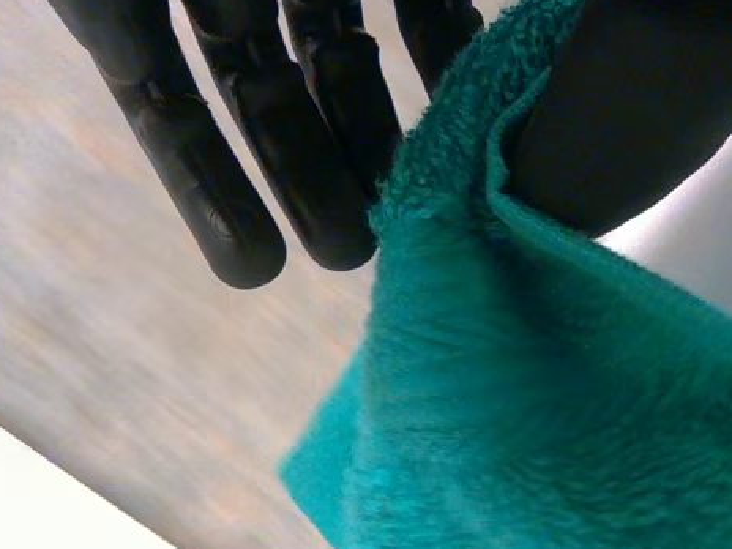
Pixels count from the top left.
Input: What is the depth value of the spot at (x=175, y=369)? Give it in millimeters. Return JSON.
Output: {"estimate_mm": 630}
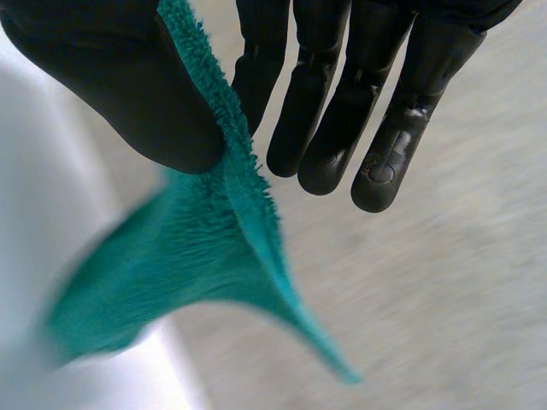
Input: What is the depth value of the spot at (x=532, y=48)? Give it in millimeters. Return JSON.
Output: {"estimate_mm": 583}
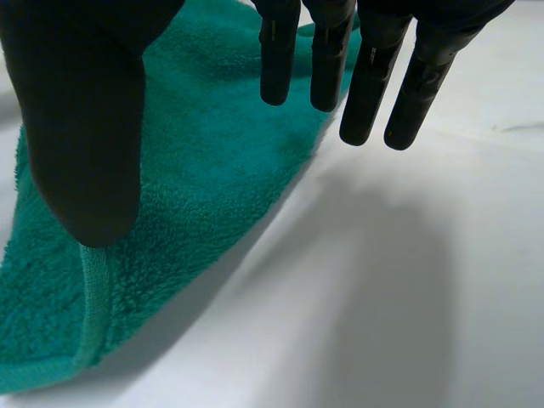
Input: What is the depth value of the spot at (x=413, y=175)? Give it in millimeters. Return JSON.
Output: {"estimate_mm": 204}
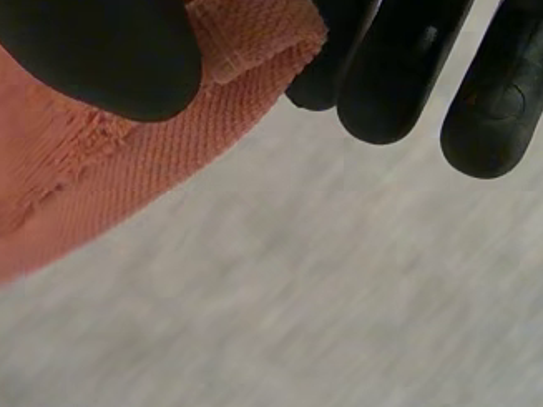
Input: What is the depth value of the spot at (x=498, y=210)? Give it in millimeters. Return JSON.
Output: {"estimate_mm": 588}
